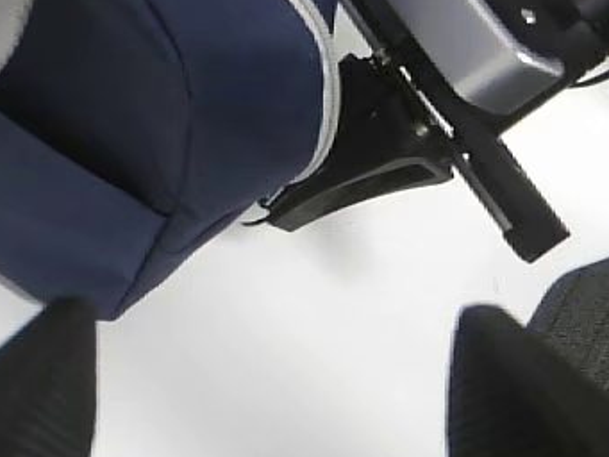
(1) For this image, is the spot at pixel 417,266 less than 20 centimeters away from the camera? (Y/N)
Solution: N.
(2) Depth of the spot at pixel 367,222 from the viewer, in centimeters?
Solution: 44.0 centimeters.
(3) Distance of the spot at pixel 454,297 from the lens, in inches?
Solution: 17.5 inches.
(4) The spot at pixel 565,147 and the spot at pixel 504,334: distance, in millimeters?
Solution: 390 millimeters.
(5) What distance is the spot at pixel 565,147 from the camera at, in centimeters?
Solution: 48.0 centimeters.
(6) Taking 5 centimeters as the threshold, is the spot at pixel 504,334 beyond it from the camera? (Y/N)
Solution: Y.
